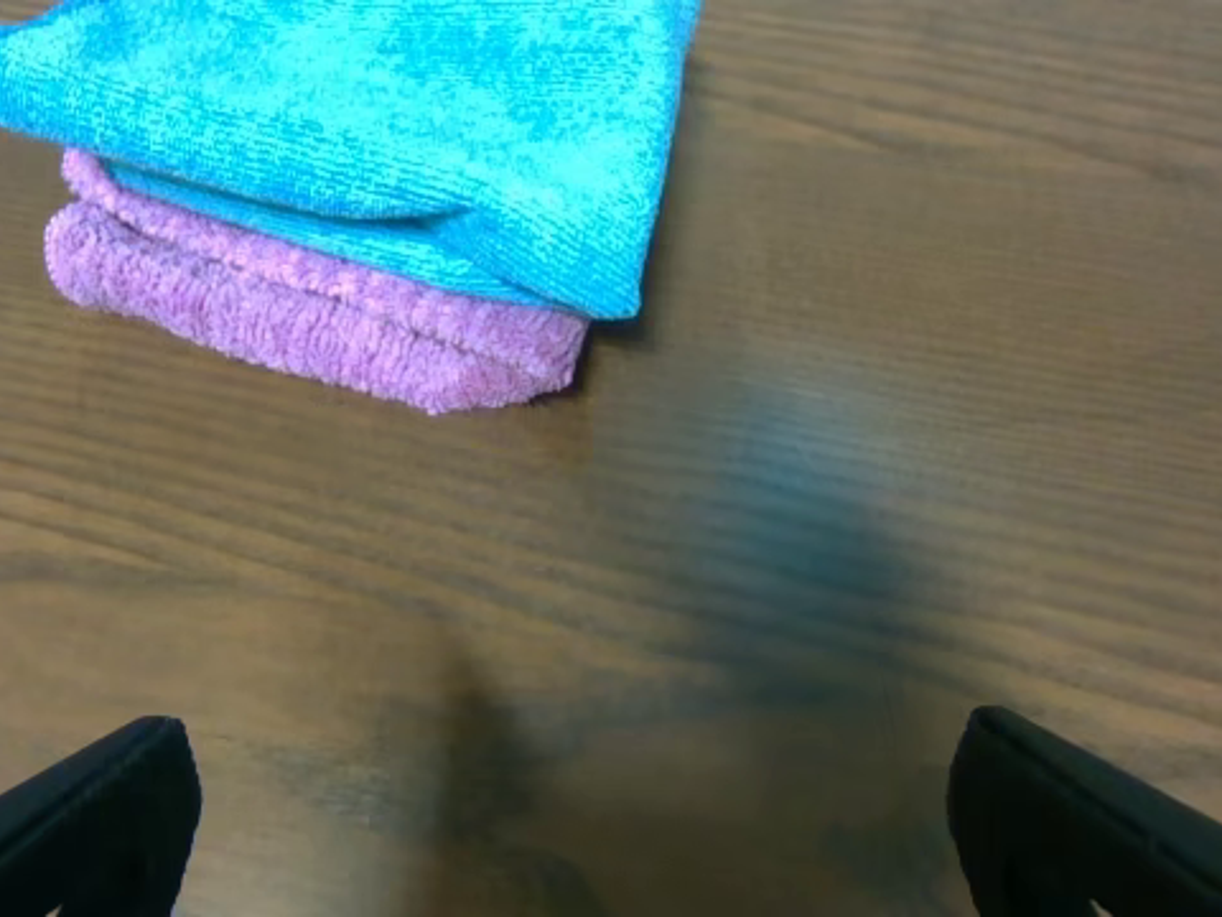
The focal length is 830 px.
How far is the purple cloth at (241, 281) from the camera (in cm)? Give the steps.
True size ≈ 14.6 cm
Edge pixels: (52, 219), (559, 387)
Size in the image = √((559 - 52)² + (387 - 219)²) = 534 px
Depth = focal length · true size / size in the image = 830 · 14.6 / 534 = 22.7 cm
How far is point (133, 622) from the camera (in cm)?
19.5
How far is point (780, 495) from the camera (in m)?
0.208
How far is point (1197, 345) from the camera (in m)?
0.229
